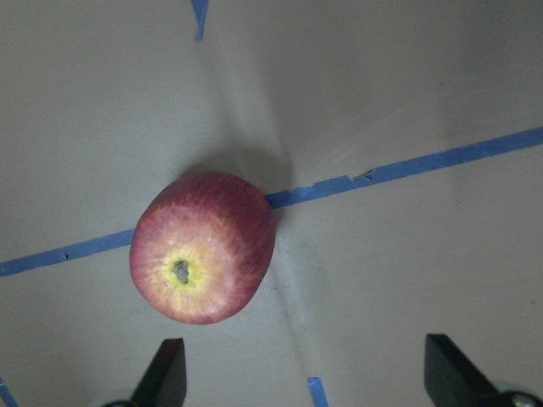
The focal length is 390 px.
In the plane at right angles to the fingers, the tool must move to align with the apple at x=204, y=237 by 2 inches to the left and 1 inch up.
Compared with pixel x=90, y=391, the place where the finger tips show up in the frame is higher.
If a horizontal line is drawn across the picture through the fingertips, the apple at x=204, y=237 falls above it.
